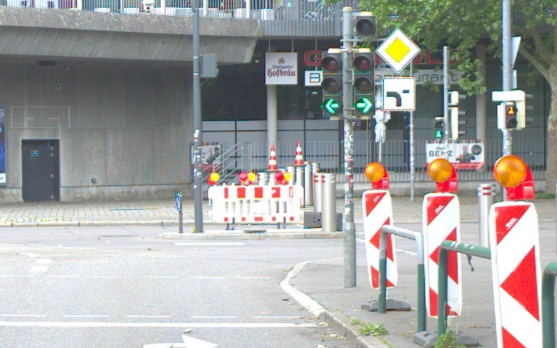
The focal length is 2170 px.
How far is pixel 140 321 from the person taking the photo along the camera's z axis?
75.1 feet

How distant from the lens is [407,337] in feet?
63.0

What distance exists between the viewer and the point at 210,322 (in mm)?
22873

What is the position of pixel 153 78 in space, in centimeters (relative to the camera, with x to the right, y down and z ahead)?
(-442, -335, 7650)

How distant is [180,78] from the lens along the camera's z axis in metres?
77.3

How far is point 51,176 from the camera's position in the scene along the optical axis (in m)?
74.3

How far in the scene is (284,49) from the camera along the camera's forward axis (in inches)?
3101

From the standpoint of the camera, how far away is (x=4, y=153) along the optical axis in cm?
7238

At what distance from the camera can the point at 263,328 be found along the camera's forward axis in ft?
71.9

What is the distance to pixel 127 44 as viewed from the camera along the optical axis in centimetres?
7085

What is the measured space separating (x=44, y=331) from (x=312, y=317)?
3.60m

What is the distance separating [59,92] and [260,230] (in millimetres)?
27318

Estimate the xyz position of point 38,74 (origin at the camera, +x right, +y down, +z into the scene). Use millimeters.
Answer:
(-8143, -3370, 73438)

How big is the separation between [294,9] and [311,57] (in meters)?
2.83

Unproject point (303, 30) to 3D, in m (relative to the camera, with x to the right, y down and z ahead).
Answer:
(0.86, -4.85, 73.76)
